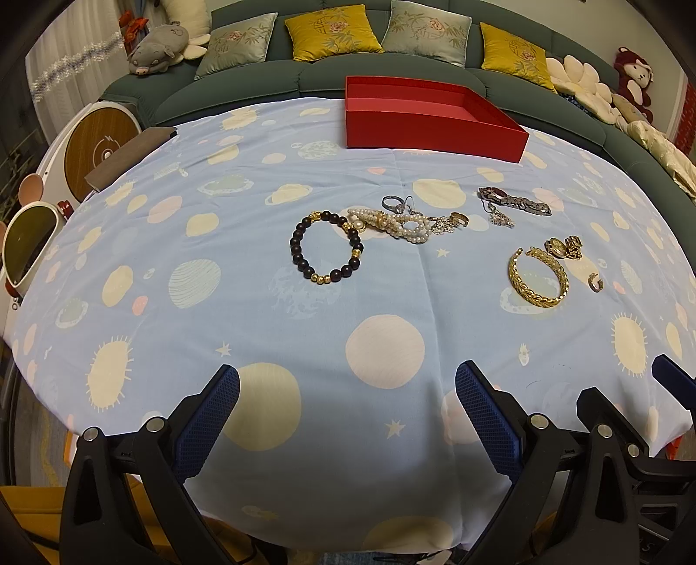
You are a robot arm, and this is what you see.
Say which is nearer to the lens: the surface at <347, 242> or the surface at <443, 133>. Use a full sentence.
Between the surface at <347, 242> and the surface at <443, 133>, the one that comes first in depth is the surface at <347, 242>.
Say which is nearer to the lens: the surface at <463, 498> or the surface at <579, 255>. Use a full sentence.
Between the surface at <463, 498> and the surface at <579, 255>, the one that comes first in depth is the surface at <463, 498>.
Say which is nearer to the lens: the surface at <572, 237> or the surface at <532, 401>. Use a full sentence.
Between the surface at <572, 237> and the surface at <532, 401>, the one that comes first in depth is the surface at <532, 401>.
Camera-to-surface at <207, 119> range? Use a full sentence.
The surface at <207, 119> lies at roughly 16.2 inches from the camera.
Kindly provide the distance between the surface at <463, 498> and the surface at <579, 255>. Use a full sentence.
A straight line from the surface at <463, 498> to the surface at <579, 255> would be 9.4 inches long.
